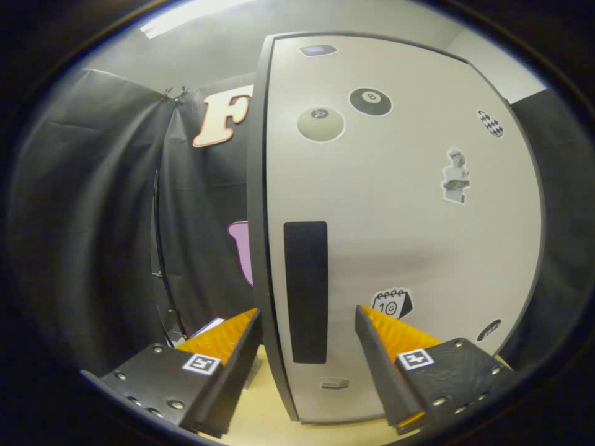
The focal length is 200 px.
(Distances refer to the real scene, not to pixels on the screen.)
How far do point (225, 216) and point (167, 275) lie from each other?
400mm

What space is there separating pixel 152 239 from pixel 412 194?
877mm

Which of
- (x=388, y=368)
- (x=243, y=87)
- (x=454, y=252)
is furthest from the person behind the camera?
(x=243, y=87)

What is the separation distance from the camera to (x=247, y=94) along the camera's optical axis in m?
0.642

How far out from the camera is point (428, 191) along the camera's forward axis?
0.493ft

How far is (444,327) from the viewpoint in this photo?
149 mm

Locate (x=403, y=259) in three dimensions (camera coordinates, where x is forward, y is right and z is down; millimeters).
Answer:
(156, 91, 35)

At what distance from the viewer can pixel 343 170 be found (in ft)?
0.534

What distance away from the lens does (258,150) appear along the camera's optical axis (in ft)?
0.573

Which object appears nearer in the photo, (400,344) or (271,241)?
(400,344)

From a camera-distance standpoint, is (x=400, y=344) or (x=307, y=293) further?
(x=307, y=293)

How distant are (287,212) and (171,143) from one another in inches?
34.19

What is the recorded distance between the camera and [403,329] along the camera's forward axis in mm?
91

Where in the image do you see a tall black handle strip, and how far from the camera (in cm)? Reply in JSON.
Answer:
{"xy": [305, 291], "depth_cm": 17.1}

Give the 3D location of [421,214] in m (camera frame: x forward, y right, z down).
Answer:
(0.152, 0.106, -0.010)

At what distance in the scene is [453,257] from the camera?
0.147 m

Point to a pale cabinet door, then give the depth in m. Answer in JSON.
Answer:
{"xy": [404, 235], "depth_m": 0.155}

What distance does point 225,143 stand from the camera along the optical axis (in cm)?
66.6

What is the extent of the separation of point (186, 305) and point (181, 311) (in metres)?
0.060
